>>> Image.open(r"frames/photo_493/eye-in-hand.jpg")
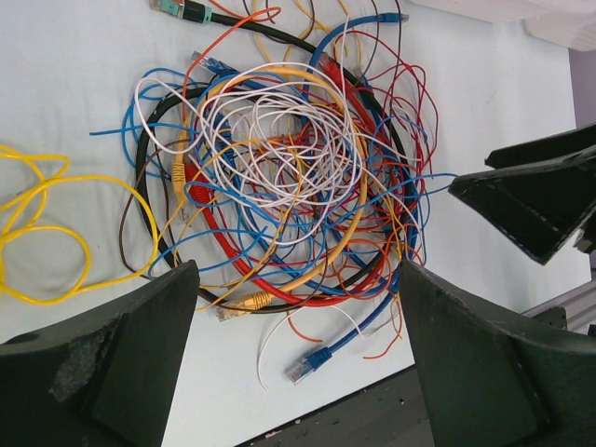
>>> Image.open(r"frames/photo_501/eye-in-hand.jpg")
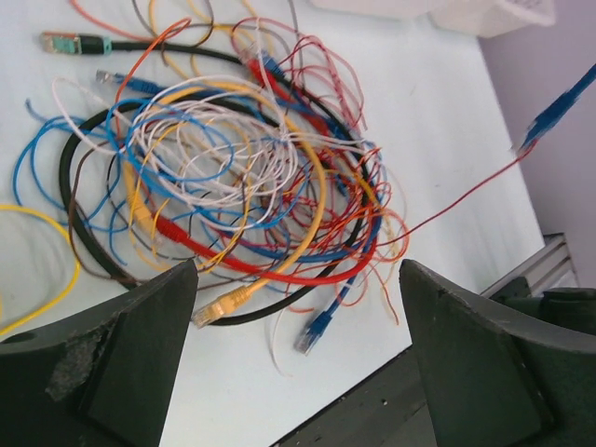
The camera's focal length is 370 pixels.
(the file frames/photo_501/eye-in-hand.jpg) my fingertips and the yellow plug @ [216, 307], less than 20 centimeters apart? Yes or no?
yes

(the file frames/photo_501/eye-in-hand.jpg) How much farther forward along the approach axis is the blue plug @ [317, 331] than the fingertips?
5.6 centimeters

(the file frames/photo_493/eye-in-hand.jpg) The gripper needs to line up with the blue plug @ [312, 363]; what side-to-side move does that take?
right by 1.2 centimeters

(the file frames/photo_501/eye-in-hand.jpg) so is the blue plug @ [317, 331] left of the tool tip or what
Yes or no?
no

